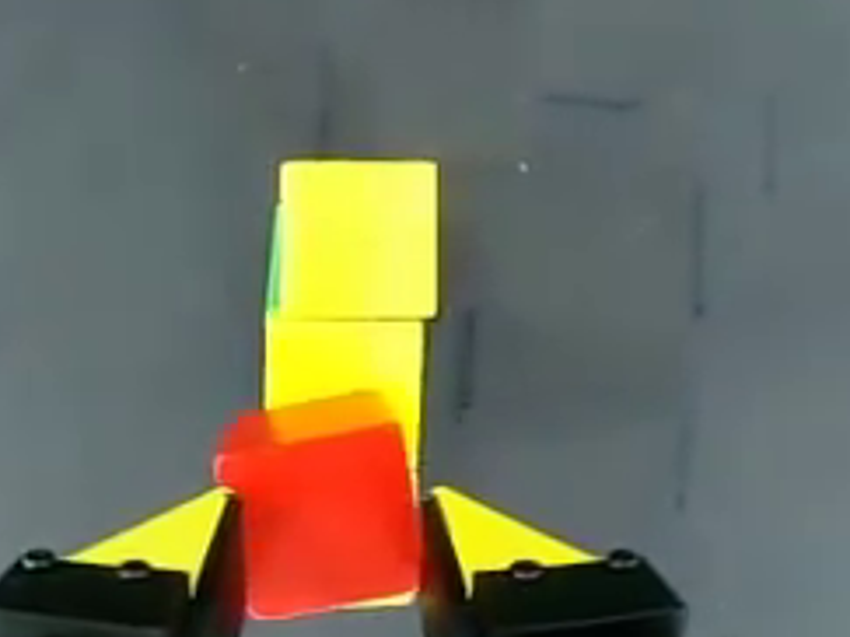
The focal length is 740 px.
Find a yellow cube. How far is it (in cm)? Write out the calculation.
Pixel: (355, 229)
Edge pixels: (355, 162), (355, 320)
Size in the image = 320 − 162 = 158 px
Actual size ≈ 3.0 cm
Depth = focal length × actual size ÷ size in the image = 740 × 3.0 ÷ 158 = 14.1 cm
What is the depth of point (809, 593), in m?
0.238
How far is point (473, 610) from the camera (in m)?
0.074
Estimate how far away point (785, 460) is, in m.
0.238
